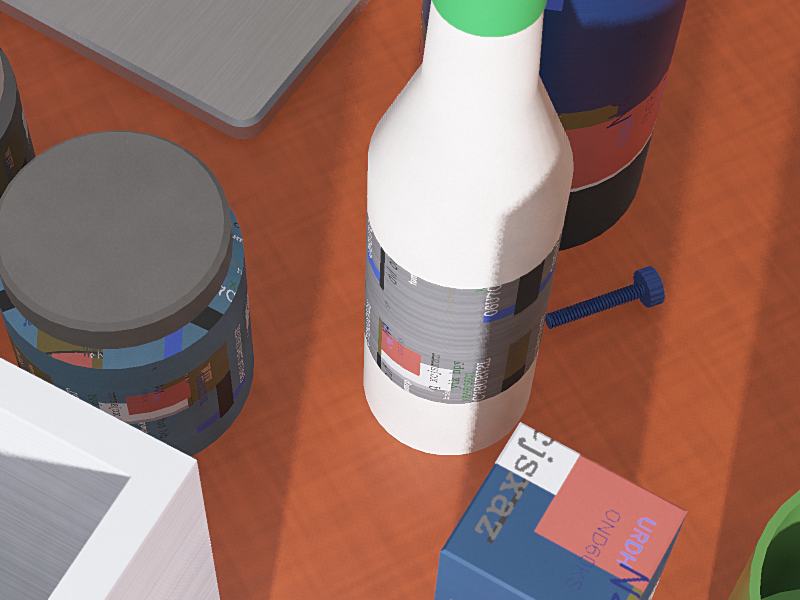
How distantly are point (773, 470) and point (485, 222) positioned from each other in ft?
0.603

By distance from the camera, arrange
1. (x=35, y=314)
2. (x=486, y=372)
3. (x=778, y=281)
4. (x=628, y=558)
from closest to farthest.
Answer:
(x=628, y=558)
(x=35, y=314)
(x=486, y=372)
(x=778, y=281)

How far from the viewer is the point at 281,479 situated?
62.2 cm

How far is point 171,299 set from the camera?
0.542 m

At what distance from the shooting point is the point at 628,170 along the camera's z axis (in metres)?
0.647

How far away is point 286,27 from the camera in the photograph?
70.5 cm

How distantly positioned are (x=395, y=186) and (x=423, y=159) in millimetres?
16

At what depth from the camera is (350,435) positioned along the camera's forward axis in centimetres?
63.1

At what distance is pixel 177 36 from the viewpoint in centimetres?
70.2

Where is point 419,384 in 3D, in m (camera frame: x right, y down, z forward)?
(0.006, 0.028, 0.587)

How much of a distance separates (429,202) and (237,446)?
0.162 meters

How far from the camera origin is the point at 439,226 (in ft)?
1.659

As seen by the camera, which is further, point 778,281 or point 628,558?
point 778,281

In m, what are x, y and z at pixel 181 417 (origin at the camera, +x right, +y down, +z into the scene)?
(-0.072, 0.039, 0.592)

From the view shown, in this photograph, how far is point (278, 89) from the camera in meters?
0.691

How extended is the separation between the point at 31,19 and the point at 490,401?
25.3cm
